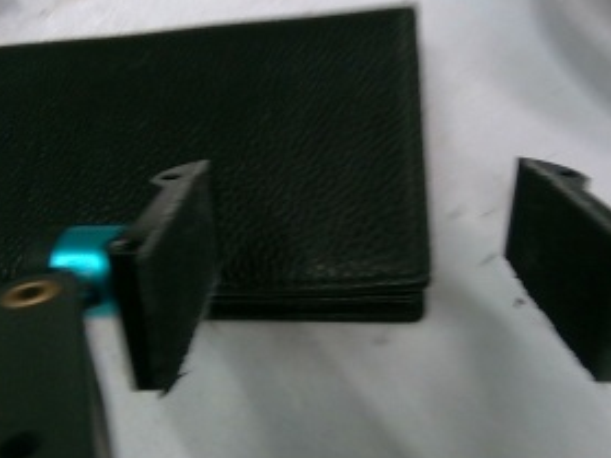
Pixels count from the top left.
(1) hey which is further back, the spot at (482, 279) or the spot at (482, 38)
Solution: The spot at (482, 38).
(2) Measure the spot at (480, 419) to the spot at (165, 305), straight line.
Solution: About 6.5 centimetres.
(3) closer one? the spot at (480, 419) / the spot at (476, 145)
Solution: The spot at (480, 419).
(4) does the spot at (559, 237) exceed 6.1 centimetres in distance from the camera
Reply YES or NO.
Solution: YES.
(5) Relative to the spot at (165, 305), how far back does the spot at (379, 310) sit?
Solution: About 3.3 centimetres.
